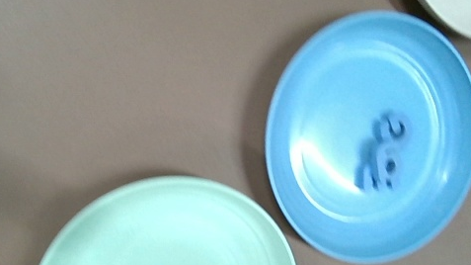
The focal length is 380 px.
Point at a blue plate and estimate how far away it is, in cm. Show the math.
Pixel: (375, 123)
Edges: (373, 12), (373, 262)
Size in pixels = 262 - 12 = 250 px
True size ≈ 19.7 cm
Depth = focal length · true size / size in pixels = 380 · 19.7 / 250 = 29.9 cm
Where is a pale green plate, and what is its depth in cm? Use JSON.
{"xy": [189, 236], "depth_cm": 29.4}
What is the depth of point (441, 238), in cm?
35.7
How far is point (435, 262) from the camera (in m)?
0.359
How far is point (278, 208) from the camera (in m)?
0.314
